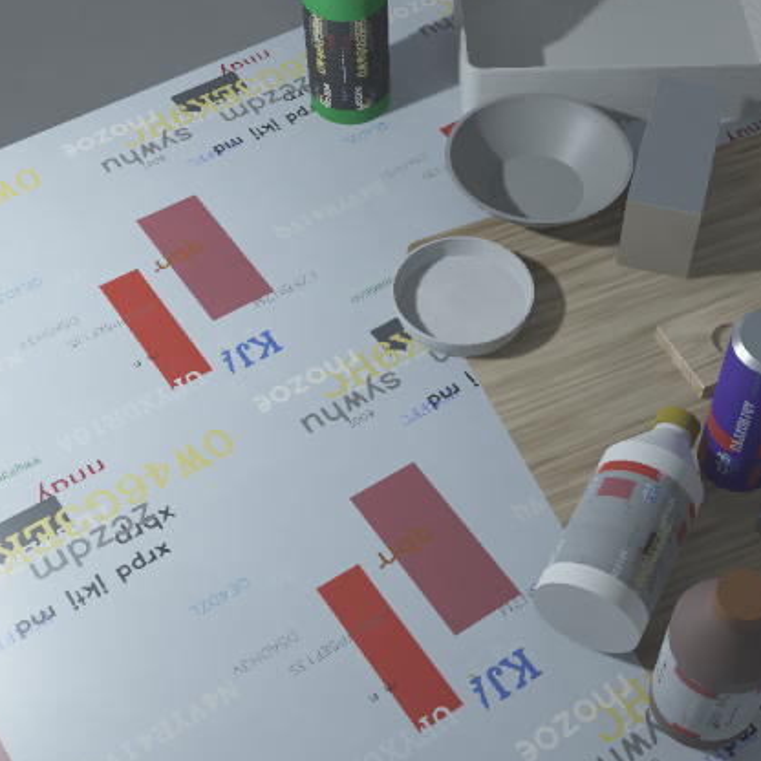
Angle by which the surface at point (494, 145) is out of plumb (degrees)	45 deg
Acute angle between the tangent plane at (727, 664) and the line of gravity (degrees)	35 deg
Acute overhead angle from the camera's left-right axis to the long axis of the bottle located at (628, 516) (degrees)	62 deg
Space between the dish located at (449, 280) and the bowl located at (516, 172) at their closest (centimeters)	1.8 cm
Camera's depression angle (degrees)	53 deg
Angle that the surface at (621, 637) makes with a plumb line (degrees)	0 deg
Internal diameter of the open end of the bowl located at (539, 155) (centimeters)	13.7 cm
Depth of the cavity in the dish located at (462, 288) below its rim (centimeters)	1.5 cm
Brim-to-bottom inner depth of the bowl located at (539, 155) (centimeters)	3.5 cm
